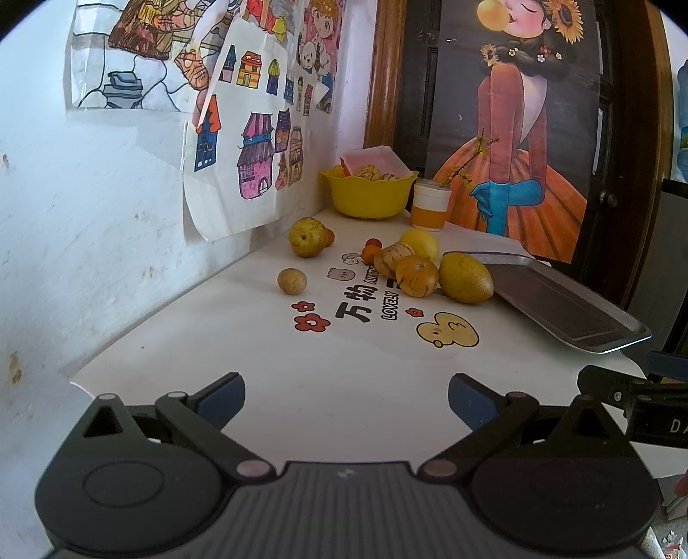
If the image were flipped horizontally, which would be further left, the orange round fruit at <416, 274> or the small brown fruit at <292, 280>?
the orange round fruit
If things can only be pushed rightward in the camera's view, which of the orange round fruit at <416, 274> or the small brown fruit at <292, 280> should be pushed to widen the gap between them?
the orange round fruit
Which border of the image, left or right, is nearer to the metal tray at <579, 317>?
right
